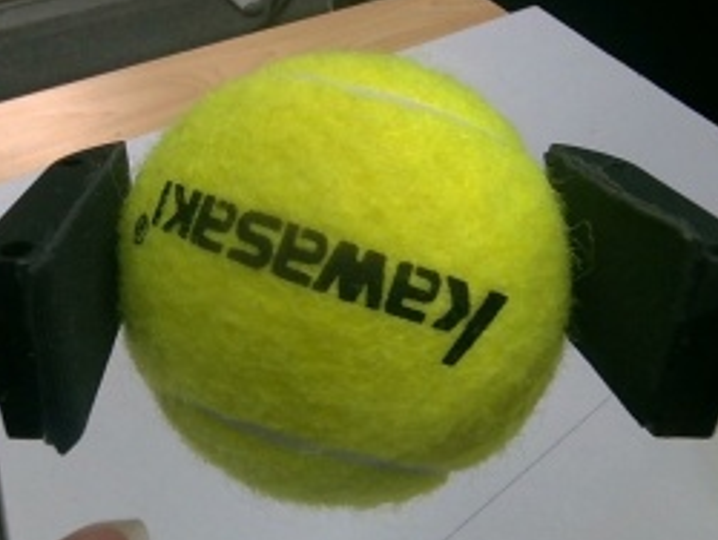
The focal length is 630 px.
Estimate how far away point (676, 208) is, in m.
0.085
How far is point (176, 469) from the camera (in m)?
0.278
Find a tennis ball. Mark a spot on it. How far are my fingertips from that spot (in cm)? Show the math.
Where the fingertips would meet: at (322, 214), depth ≈ 10.8 cm
Tennis ball: at (343, 257), depth ≈ 8.0 cm
Forward = object depth - fingertip depth = 8.0 - 10.8 = -2.8 cm
Right of the fingertips ≈ 0.1 cm
Down from the fingertips ≈ 0.7 cm
Straight-line distance = √(forward² + right² + down²) = √((-2.8)² + 0.1² + 0.7²) = 2.9 cm
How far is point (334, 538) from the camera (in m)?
0.268
